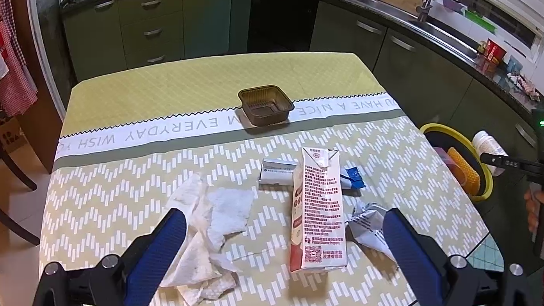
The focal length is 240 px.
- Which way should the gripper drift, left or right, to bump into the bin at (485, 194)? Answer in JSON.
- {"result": "right"}
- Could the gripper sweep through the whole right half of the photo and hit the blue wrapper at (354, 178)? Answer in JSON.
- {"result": "yes"}
